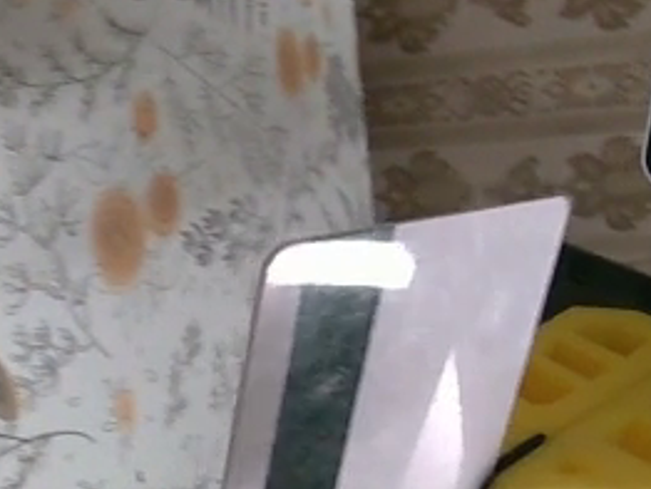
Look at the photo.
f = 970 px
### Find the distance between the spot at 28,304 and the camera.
31.7 centimeters.

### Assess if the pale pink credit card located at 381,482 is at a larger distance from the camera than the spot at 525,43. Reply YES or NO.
NO.

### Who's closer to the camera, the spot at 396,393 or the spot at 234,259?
The spot at 396,393.

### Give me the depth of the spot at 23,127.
31.7 centimeters.

